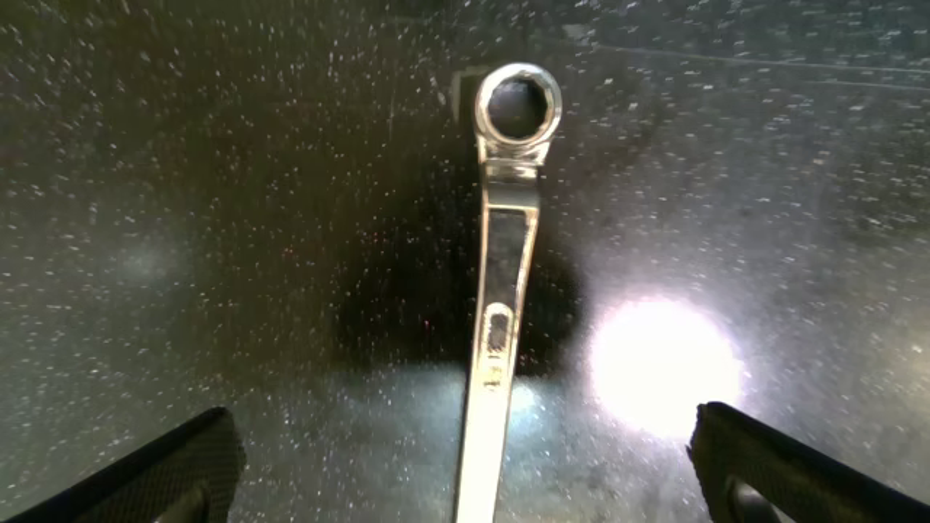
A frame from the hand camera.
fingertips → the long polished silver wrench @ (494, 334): 4 centimetres
